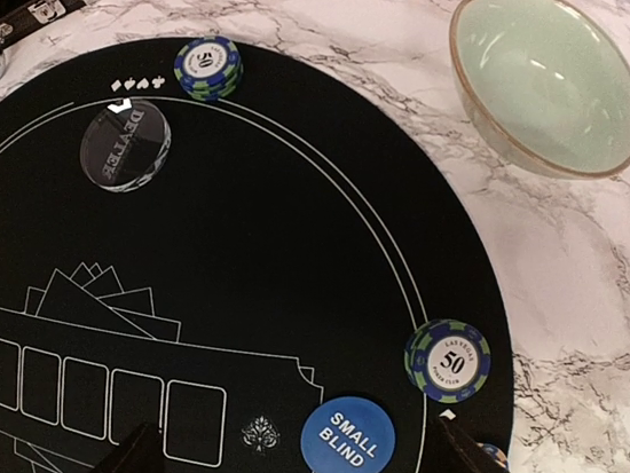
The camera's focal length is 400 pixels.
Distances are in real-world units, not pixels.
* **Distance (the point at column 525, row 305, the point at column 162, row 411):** 8 inches
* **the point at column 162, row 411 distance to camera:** 7 inches
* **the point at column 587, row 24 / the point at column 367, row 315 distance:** 8 inches
